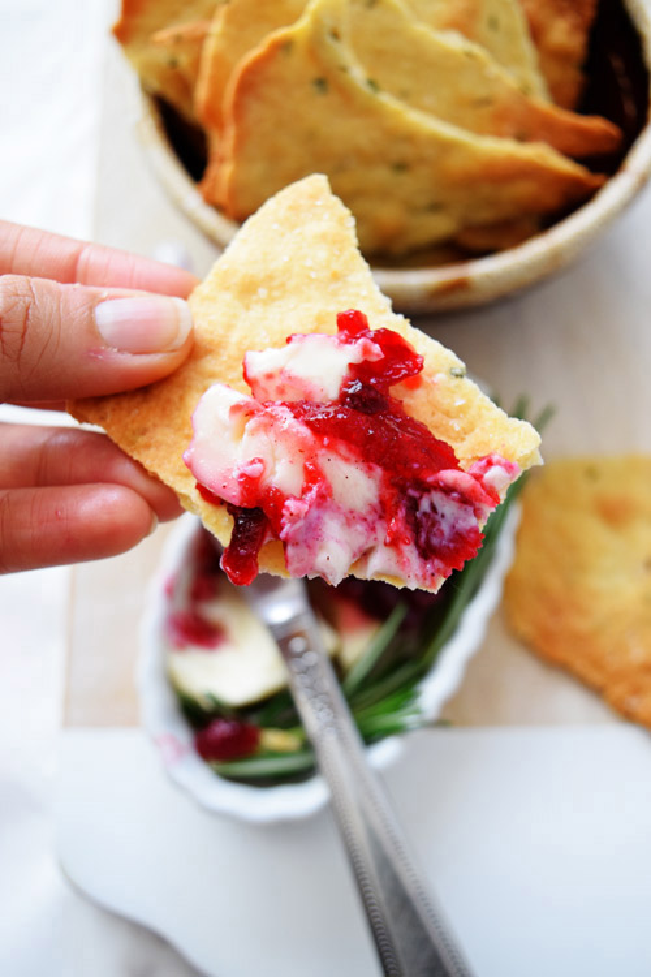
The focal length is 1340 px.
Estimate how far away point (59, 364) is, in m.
0.223
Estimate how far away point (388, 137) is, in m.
0.257
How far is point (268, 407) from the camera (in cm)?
20.8
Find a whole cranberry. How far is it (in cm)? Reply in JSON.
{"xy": [227, 740], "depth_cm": 27.7}
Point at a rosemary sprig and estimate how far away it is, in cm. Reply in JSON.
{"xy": [375, 668], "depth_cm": 28.8}
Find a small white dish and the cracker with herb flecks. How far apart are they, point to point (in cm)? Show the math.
Small white dish: at (314, 787), depth ≈ 27.0 cm
Cracker with herb flecks: at (272, 309), depth ≈ 22.2 cm
Difference across the image ≈ 9.0 cm
Depth difference = 27.0 - 22.2 = 4.8 cm
Total distance = √(difference across the image² + depth difference²) = √(9.0² + 4.8²) = 10.2 cm
